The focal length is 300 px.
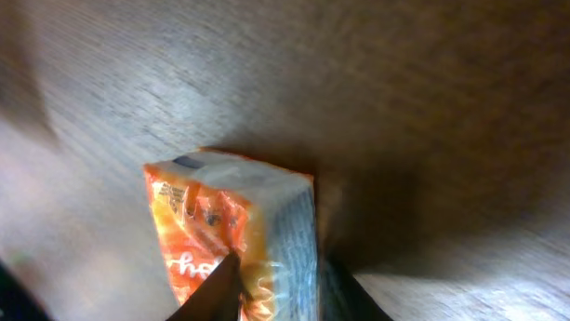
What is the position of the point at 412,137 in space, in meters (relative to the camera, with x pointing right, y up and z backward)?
(0.030, 0.006, -0.072)

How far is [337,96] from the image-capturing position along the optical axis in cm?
7.9

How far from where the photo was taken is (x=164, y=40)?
0.102 m

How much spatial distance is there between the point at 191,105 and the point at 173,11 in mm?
31

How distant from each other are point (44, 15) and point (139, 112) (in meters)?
0.069

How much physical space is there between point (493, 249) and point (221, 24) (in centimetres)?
9.4

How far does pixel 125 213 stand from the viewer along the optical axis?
0.161 meters

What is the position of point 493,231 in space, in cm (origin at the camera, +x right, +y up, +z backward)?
(4.9, -1.7, -7.1)

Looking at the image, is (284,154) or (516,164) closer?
(516,164)

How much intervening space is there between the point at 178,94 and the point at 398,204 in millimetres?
82

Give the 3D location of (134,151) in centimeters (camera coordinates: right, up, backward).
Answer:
(-6.8, 0.4, -13.5)

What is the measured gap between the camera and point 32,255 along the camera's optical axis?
0.998ft

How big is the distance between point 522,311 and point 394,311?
0.106 ft

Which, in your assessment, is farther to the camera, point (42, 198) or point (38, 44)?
point (42, 198)

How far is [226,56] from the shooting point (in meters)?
0.092

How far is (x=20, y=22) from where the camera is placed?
14.8 centimetres

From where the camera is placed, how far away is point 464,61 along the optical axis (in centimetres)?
6.1

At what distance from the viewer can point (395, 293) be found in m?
0.092

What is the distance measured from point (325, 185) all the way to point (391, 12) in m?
0.048

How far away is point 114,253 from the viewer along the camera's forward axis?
18.9 cm

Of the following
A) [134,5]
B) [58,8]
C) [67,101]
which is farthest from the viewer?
[67,101]

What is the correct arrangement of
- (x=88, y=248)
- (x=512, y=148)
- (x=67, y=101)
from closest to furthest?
(x=512, y=148) → (x=67, y=101) → (x=88, y=248)

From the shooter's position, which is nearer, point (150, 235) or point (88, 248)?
point (150, 235)
